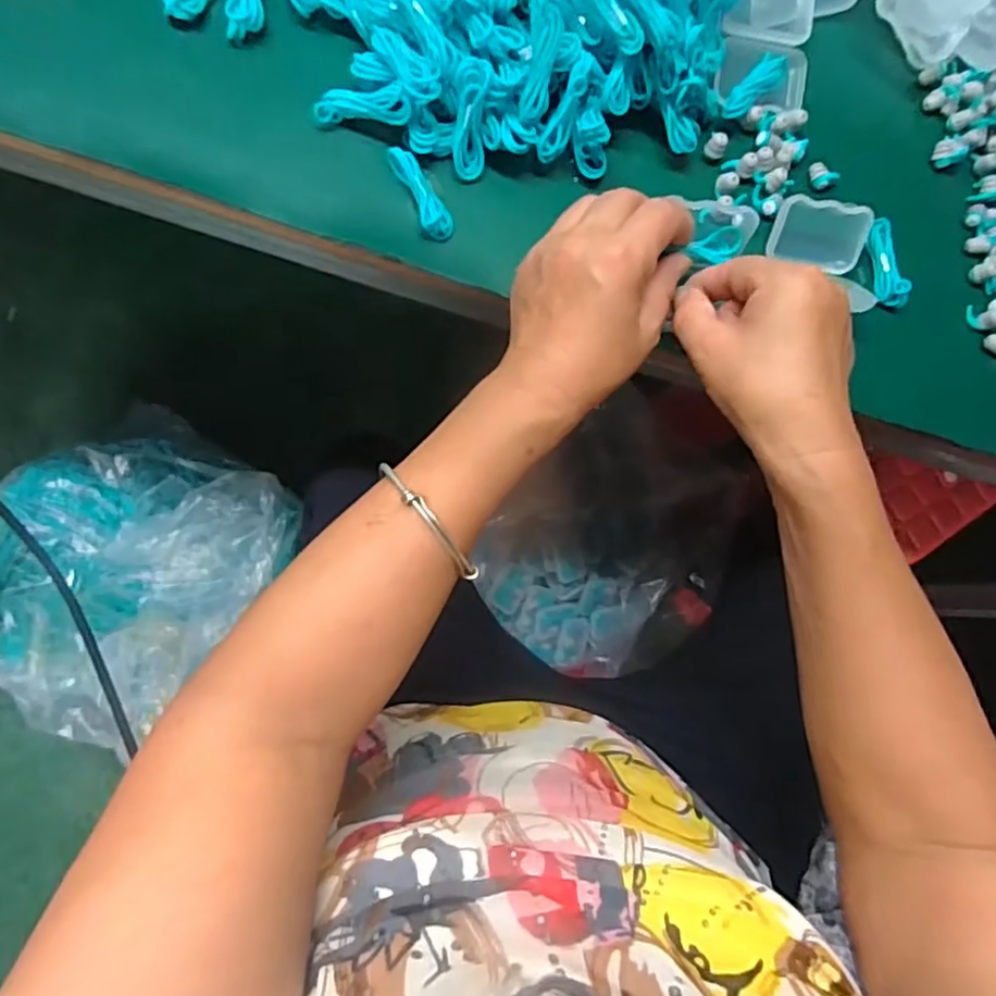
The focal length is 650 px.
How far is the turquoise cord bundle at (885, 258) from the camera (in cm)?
38.1
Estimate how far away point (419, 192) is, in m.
0.329
